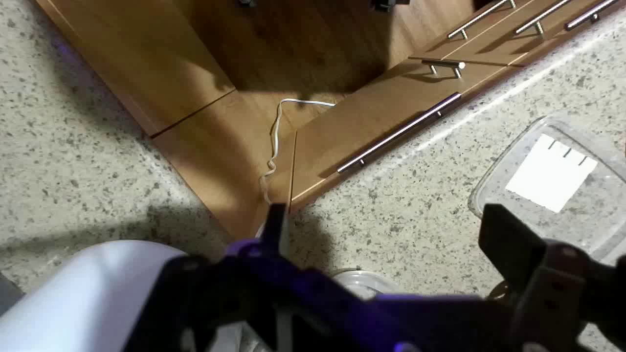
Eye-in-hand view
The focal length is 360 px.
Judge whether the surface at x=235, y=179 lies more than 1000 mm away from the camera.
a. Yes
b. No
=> b.
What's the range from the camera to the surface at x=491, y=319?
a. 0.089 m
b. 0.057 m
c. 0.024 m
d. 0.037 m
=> a.
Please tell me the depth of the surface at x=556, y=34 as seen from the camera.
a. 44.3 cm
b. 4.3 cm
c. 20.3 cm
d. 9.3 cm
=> a.
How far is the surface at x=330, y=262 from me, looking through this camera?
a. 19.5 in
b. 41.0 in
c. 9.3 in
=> a.
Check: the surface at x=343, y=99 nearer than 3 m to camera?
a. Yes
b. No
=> a.
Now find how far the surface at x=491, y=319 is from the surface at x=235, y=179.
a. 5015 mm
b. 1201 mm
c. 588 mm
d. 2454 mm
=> c.
